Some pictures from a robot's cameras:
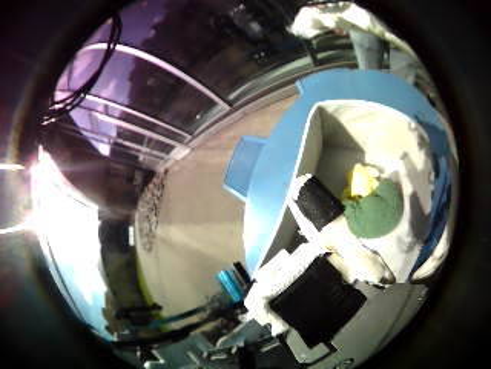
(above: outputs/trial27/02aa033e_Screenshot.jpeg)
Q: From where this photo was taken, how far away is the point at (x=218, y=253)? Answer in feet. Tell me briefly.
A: Close to 4.8 ft.
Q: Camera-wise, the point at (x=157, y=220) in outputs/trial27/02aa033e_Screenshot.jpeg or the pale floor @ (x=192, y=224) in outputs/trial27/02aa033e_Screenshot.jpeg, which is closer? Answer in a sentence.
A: It's the pale floor @ (x=192, y=224) in outputs/trial27/02aa033e_Screenshot.jpeg.
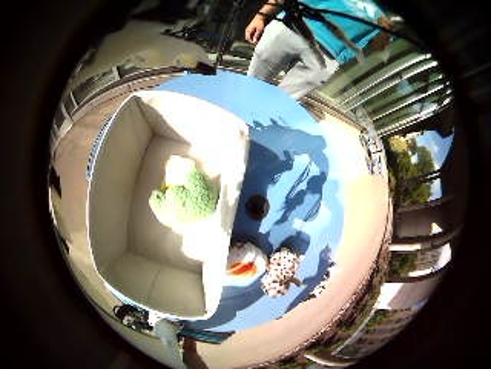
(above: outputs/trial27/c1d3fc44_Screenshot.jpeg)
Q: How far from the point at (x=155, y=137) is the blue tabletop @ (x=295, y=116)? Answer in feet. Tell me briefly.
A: 1.7 ft
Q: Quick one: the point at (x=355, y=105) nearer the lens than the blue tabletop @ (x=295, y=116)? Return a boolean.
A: False
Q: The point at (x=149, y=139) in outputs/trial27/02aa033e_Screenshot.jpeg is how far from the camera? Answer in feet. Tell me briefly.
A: 7.1 ft.
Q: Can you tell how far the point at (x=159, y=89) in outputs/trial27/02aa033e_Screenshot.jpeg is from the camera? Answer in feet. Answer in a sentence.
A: That's 3.6 ft.
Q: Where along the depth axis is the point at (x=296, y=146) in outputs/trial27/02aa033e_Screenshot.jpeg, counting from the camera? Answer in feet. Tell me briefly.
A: 1.0 ft.
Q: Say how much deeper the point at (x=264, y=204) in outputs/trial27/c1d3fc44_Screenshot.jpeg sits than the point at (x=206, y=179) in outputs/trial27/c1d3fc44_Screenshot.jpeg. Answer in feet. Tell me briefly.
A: 0.4 ft.
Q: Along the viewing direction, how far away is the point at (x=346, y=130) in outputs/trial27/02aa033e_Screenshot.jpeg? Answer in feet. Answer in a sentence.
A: It's 0.6 ft away.
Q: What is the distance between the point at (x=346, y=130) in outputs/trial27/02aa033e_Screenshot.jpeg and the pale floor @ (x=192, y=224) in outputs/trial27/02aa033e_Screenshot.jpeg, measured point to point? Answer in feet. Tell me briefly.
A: Close to 7.7 ft.
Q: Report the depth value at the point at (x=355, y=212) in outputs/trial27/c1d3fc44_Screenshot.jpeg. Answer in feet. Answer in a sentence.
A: The depth is 6.7 ft.
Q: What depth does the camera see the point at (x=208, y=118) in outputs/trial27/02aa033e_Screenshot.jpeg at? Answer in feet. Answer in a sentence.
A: Its depth is about 5.8 ft.
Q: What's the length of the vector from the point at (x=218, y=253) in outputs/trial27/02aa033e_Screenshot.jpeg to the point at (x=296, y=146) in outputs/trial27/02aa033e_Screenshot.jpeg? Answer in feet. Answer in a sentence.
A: I'd say 5.5 ft.
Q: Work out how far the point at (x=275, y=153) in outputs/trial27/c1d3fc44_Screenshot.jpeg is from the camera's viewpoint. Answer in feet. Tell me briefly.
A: Roughly 1.3 ft.
